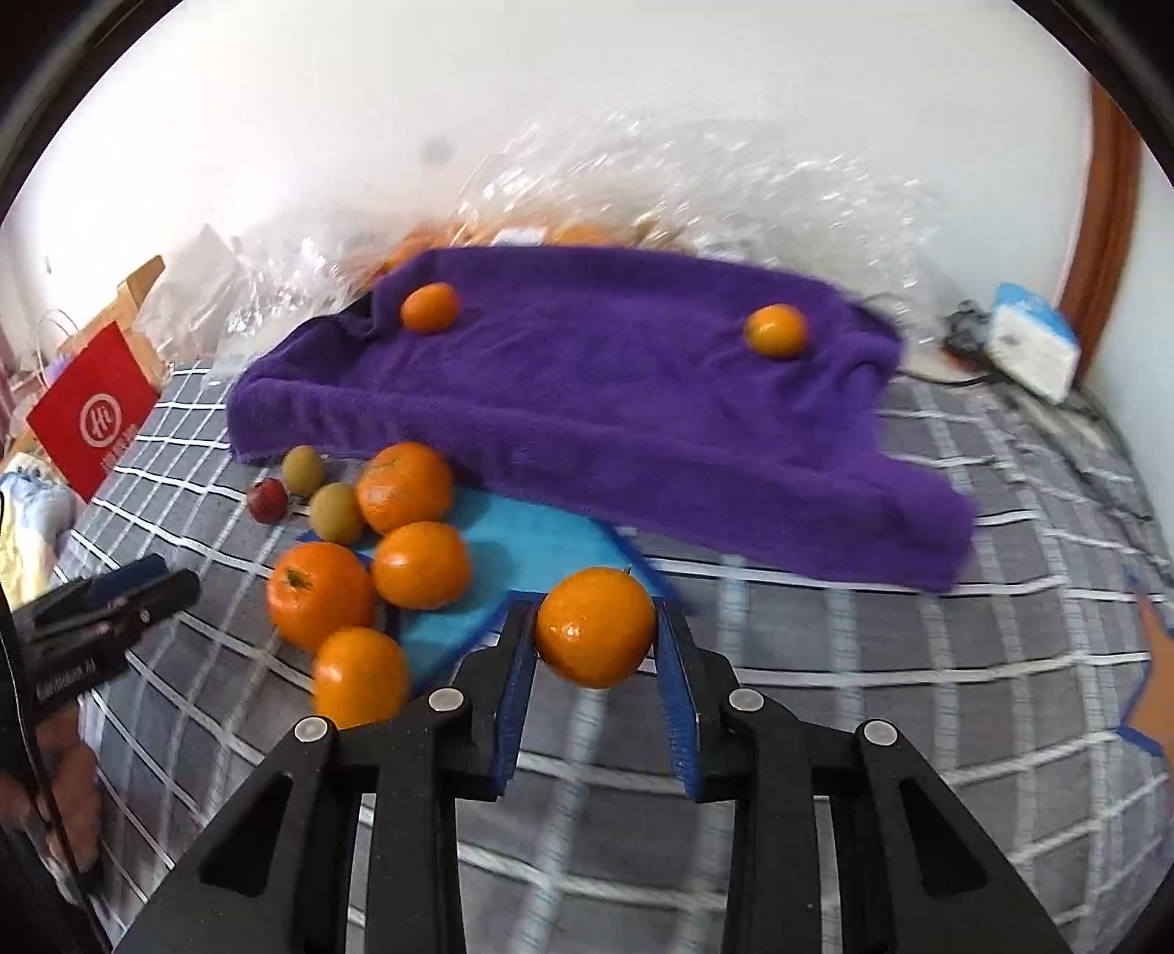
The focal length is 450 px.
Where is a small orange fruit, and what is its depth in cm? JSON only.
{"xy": [596, 621], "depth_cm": 10.1}
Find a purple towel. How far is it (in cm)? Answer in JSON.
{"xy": [596, 382], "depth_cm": 23.1}
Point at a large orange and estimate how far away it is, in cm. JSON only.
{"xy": [405, 485], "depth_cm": 16.1}
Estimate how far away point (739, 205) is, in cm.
30.8
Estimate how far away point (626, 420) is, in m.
0.209
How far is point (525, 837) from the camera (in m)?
0.102
